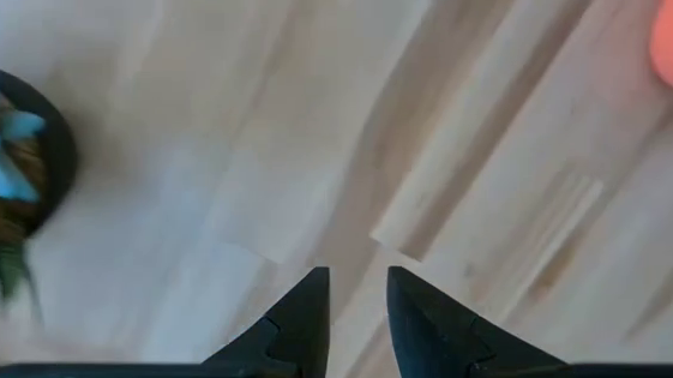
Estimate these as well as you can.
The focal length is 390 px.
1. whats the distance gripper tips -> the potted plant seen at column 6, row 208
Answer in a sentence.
The gap between the jaw tips and the potted plant seen at column 6, row 208 is about 16.4 cm.
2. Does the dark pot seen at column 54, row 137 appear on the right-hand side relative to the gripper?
Nope.
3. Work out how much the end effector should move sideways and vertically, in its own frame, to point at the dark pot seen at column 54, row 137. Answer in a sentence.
The in-plane displacement from the gripper axis to the dark pot seen at column 54, row 137 amounts to 15.9 cm to the left and 2.5 cm up.
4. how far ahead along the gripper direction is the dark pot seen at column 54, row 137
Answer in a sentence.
Projected onto the approach axis, the distance from the fingertips to the dark pot seen at column 54, row 137 comes to 11.4 cm.
